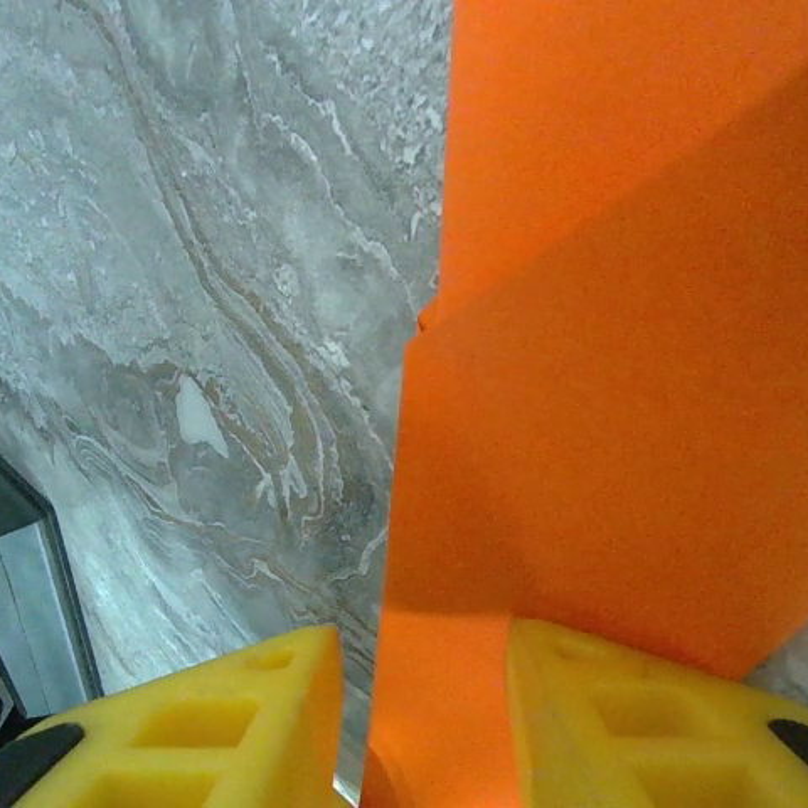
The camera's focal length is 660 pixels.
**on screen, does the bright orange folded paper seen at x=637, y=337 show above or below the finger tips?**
above

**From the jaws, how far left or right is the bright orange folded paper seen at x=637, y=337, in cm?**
right 2.0 centimetres

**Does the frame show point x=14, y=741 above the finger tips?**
no

